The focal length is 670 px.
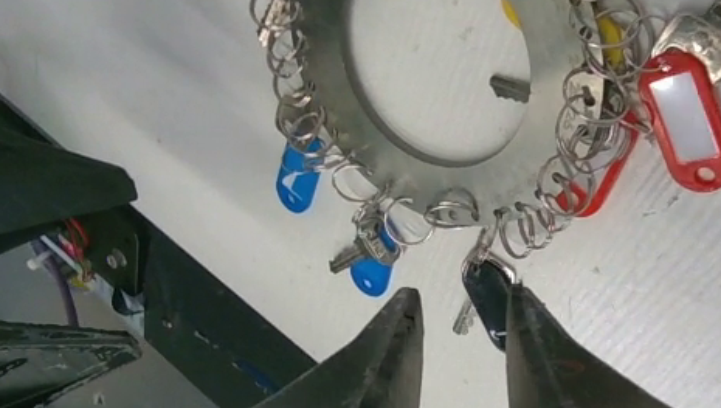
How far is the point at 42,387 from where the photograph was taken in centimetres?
24.7

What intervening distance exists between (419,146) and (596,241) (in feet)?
0.275

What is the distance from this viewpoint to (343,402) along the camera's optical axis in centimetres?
8.3

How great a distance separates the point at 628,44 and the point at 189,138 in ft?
0.825

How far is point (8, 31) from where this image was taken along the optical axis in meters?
0.459

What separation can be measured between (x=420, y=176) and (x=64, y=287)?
401mm

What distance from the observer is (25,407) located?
0.826 ft

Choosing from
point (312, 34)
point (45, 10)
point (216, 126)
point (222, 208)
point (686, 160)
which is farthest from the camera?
point (45, 10)

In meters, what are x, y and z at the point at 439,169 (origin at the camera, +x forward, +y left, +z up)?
(0.279, -0.034, 0.014)

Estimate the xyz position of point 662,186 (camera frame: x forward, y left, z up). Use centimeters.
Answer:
(22.0, -10.5, 0.6)

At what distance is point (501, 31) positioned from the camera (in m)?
0.237

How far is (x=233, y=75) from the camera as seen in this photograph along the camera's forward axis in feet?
1.113

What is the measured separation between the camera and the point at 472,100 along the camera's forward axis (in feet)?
0.843

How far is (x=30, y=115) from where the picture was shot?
1.603ft

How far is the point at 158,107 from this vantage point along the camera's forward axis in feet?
1.282

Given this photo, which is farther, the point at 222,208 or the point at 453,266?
the point at 222,208

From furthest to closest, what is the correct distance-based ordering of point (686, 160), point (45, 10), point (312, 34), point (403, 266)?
point (45, 10), point (403, 266), point (312, 34), point (686, 160)

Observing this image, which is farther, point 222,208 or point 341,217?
point 222,208

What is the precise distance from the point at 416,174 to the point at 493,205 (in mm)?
38

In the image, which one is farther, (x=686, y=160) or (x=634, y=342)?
(x=634, y=342)

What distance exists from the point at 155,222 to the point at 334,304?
14.5cm

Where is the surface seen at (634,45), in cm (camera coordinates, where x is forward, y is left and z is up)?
(20.7, -8.9, 5.2)
